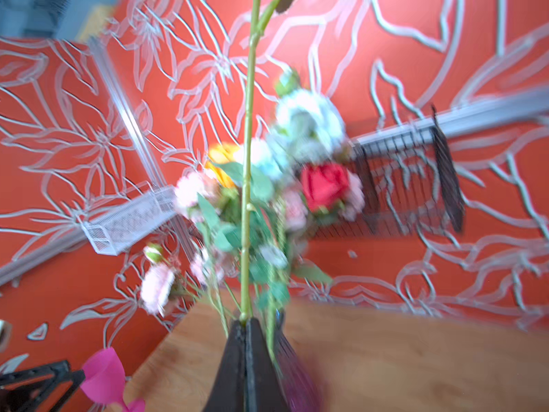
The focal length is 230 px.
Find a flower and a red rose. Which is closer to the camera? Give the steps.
Flower: pixel (160, 276), depth ≈ 37.0 cm
Red rose: pixel (325, 179), depth ≈ 25.5 cm
Depths: 25.5 < 37.0
Closer: red rose
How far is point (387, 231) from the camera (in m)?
0.519
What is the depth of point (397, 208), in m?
0.489
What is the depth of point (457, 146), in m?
0.397
